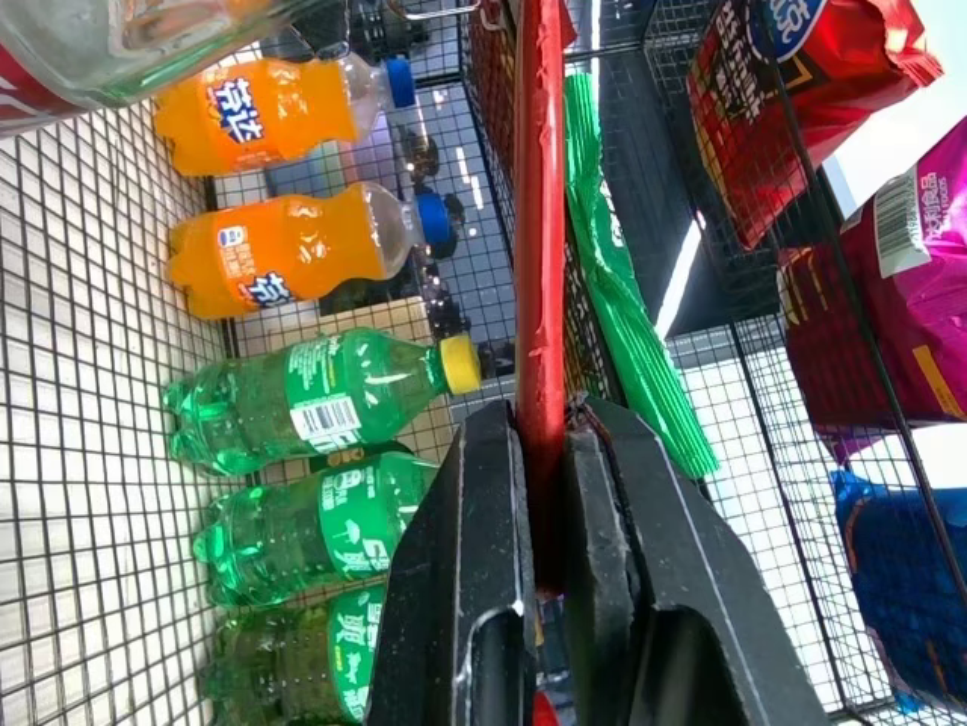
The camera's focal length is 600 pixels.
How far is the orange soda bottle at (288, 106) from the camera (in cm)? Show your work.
Actual span ≈ 15.8 cm
Edges: (158, 133), (413, 82)
Apparent span = √((413 − 158)² + (133 − 82)²) = 260 px
Depth = focal length × actual span ÷ apparent span = 600 × 15.8 ÷ 260 = 36.5 cm
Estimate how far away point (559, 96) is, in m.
0.082
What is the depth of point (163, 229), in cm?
34.0
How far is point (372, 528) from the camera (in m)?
0.289
